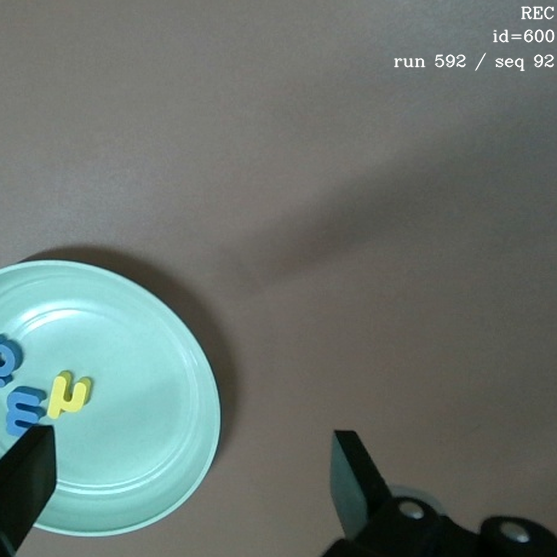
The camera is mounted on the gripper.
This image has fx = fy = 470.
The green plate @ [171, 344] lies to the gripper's left.
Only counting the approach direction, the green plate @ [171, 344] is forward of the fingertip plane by 143 millimeters.
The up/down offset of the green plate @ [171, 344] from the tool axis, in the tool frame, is 5 millimeters up.
